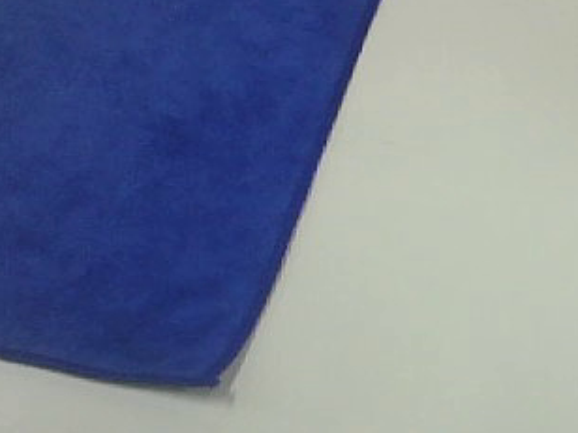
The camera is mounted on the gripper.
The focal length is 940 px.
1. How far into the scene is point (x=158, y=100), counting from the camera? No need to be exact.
around 42 cm
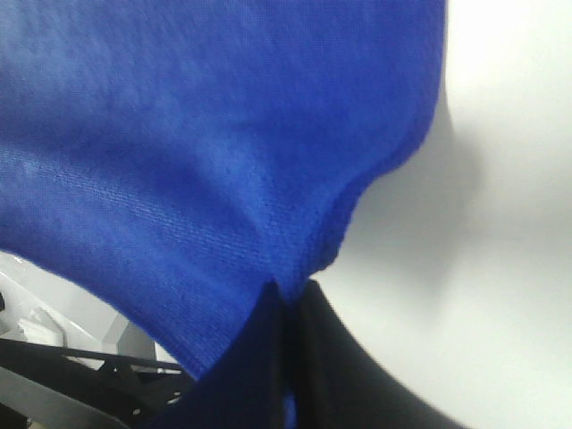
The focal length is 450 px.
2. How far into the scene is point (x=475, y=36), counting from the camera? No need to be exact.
around 11 cm
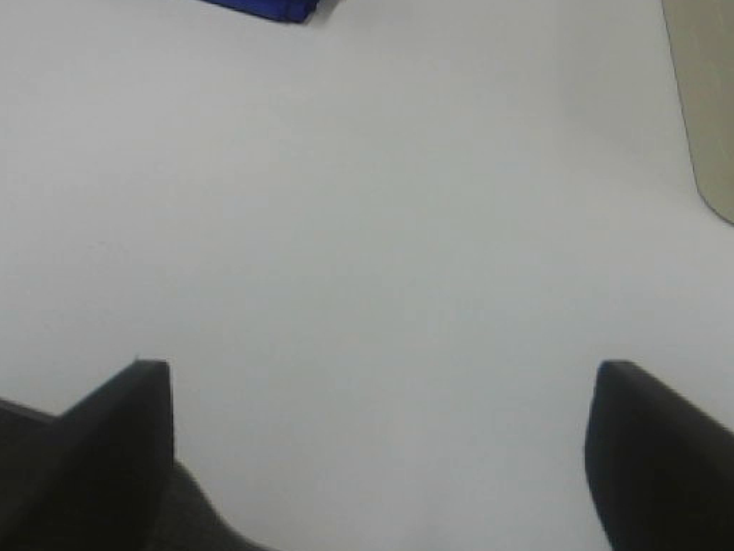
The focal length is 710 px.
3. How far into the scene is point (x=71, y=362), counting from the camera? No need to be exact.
around 33 cm
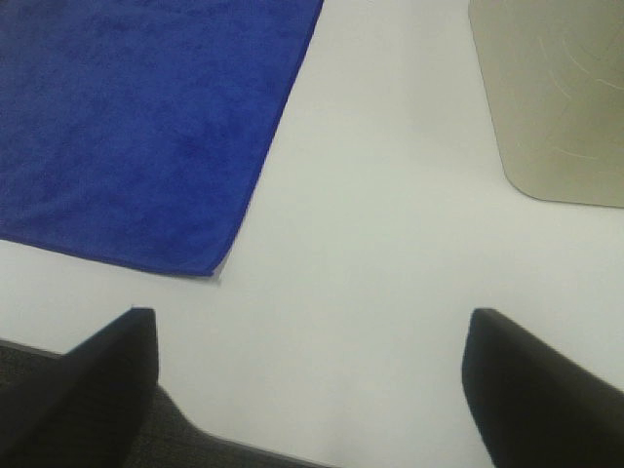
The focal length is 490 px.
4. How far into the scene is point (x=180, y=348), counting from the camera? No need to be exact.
around 31 cm
